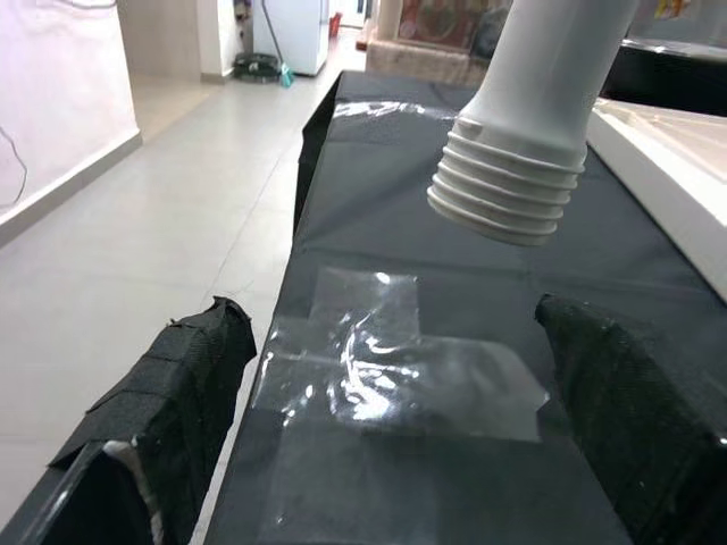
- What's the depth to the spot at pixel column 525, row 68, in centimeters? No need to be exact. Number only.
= 14
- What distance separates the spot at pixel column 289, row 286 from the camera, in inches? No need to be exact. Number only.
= 10
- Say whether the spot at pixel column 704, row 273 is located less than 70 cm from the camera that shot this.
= Yes.
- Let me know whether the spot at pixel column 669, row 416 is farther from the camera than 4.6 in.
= No.
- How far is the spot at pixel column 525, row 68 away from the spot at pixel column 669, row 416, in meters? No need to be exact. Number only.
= 0.11
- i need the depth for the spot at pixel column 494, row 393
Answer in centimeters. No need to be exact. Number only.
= 20
